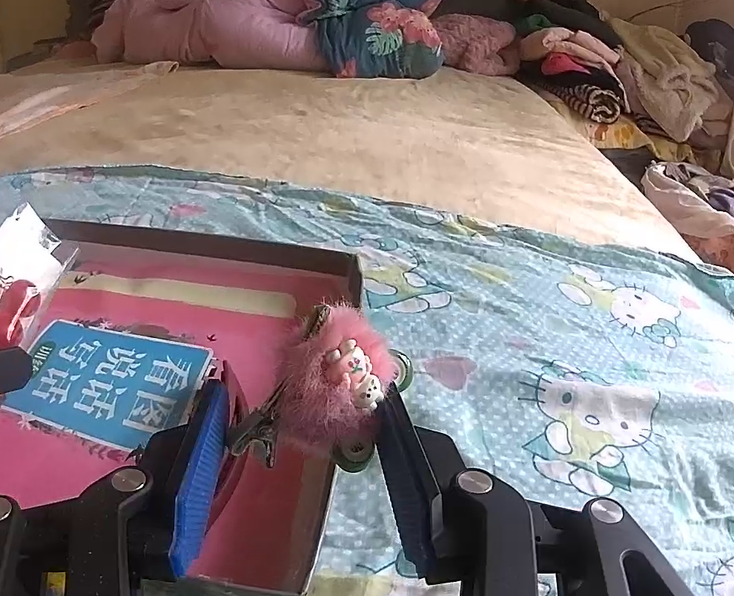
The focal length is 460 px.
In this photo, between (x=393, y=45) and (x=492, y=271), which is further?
(x=393, y=45)

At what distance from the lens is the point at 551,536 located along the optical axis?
0.070 meters

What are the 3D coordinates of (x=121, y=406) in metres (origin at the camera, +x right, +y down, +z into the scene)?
(-0.132, 0.062, 0.219)

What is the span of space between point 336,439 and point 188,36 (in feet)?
4.211

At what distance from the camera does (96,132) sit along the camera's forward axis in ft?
1.872

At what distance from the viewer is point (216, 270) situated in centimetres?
31.7

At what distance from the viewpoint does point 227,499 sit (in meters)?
0.192

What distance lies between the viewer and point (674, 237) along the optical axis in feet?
1.741

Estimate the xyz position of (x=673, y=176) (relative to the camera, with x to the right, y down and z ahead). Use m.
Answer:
(0.993, -0.363, 1.173)

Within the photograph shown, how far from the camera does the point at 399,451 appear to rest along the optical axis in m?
0.091

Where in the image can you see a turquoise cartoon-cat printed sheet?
(565, 328)

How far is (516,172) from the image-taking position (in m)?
0.624

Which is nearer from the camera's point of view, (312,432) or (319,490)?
(312,432)

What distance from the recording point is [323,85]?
934 millimetres

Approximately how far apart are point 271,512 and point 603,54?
1.660m

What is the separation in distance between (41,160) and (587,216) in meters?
0.719

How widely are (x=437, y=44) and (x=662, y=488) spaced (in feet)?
3.649
